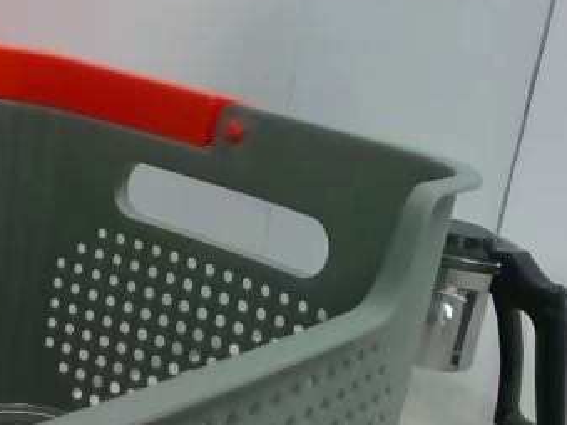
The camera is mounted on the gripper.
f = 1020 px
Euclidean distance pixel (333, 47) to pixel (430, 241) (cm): 39.9
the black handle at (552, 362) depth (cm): 56.0
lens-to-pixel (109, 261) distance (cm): 47.4
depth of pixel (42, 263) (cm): 48.6
